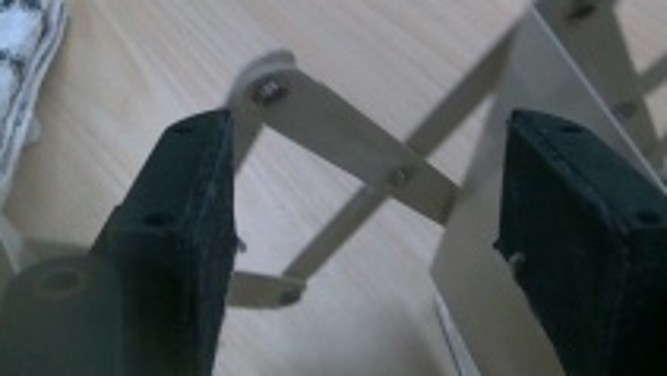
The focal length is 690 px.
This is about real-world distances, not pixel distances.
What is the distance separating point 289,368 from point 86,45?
177mm

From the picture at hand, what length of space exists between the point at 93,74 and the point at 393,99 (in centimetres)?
13.7

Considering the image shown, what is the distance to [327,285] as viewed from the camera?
0.26m

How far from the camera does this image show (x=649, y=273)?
2.90 inches

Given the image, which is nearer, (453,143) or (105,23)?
(453,143)

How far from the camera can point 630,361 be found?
7.9cm

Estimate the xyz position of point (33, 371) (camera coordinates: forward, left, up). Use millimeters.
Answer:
(57, 25, -15)

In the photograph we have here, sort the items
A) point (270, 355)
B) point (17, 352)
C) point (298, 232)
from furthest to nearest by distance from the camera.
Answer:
point (298, 232) > point (270, 355) > point (17, 352)

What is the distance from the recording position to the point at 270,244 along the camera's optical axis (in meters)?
0.27

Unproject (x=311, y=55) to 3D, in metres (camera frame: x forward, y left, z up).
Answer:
(0.315, 0.010, 0.062)

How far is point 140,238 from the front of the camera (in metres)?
0.07

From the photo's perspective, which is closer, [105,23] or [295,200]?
[295,200]

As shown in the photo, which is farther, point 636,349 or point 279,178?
point 279,178

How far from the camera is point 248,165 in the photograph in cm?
28.5

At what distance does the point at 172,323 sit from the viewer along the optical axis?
0.08 meters

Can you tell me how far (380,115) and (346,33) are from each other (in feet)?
0.16

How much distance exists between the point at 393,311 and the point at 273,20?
15.1cm

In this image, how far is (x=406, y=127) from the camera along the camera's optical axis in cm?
29.6

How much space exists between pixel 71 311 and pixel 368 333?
7.77 inches

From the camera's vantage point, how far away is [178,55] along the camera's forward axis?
0.31 m

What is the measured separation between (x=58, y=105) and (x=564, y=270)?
0.26 m

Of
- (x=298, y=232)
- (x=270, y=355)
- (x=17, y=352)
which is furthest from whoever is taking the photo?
(x=298, y=232)

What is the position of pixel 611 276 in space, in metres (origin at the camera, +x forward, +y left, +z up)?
(0.075, -0.030, -0.009)
